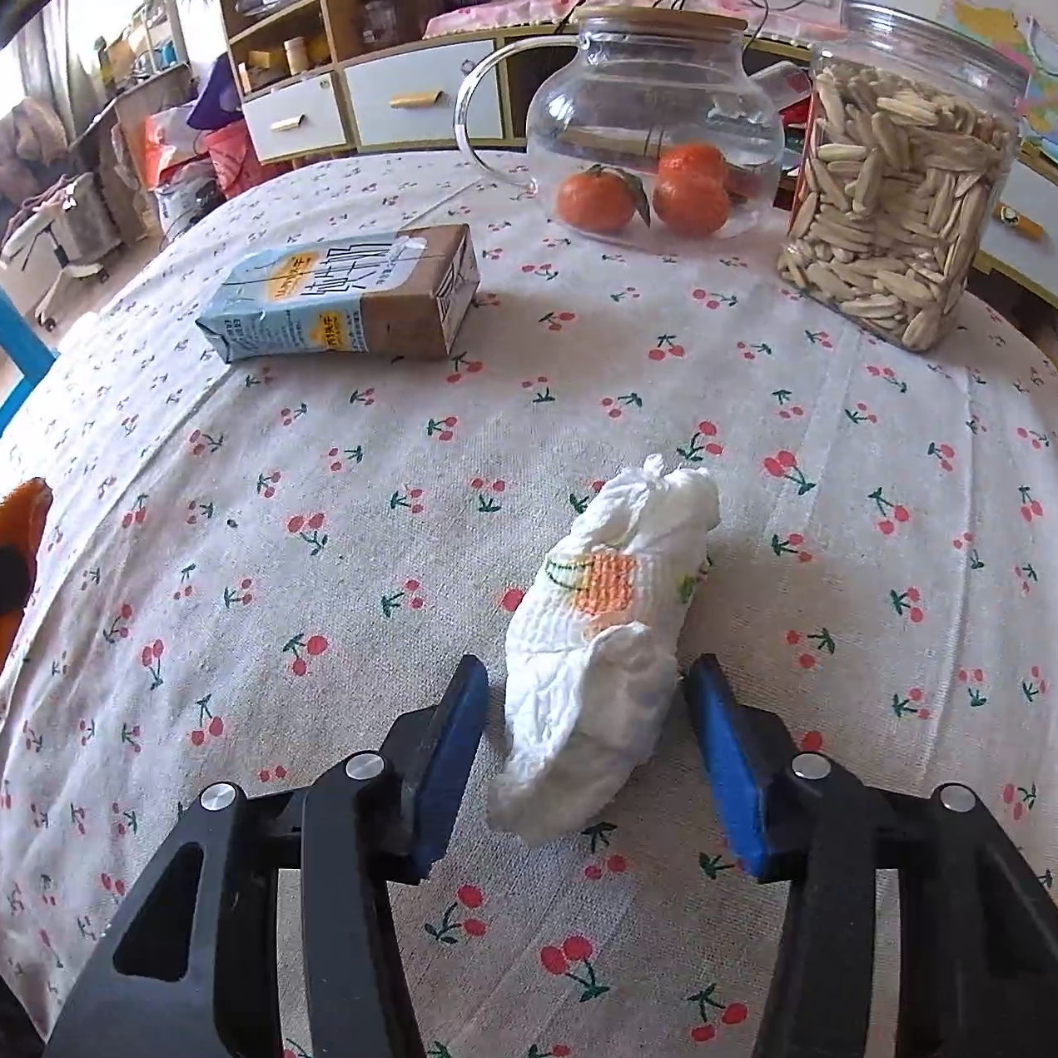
I'd like the distance from the camera to the crumpled white tissue at 616,617.
10.6cm
Tell me if the crumpled white tissue at 616,617 would slide into a 6cm opening without touching the sides. Yes or no?
Yes
distance camera the blue milk carton at 342,295
15.8cm
